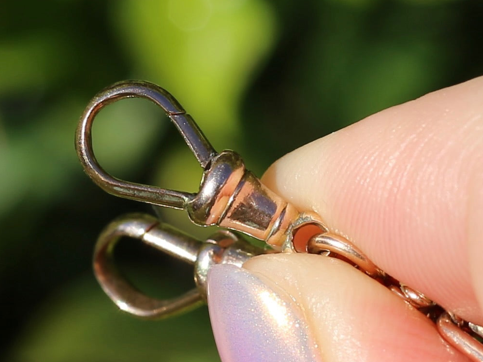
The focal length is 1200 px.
Q: How far away from the viewer does the swivel clasp loop at <172, 248> sit? Answer in a sentence.
A: Its depth is about 9.3 centimeters.
Q: I'd like to know the distance between the swivel clasp loop at <172, 248> and the gold dog clip clasp at <217, 181>. Tell me briefly.
A: Around 1.0 centimeters, point to point.
Q: Quick check: how far is the surface at <294, 351> from the surface at <468, 107>? Answer in a sentence.
A: It's about 2.1 centimeters.
Q: Please tell me the depth of the gold dog clip clasp at <217, 181> as seen from the camera. Answer in a sentence.
A: That's 8.5 centimeters.
Q: I want to know how far the surface at <294, 351> is from the camera. Tell me briefly.
A: Close to 8.6 centimeters.
Q: Estimate depth: the surface at <468, 107>. Answer in a sentence.
A: Its depth is about 8.4 centimeters.
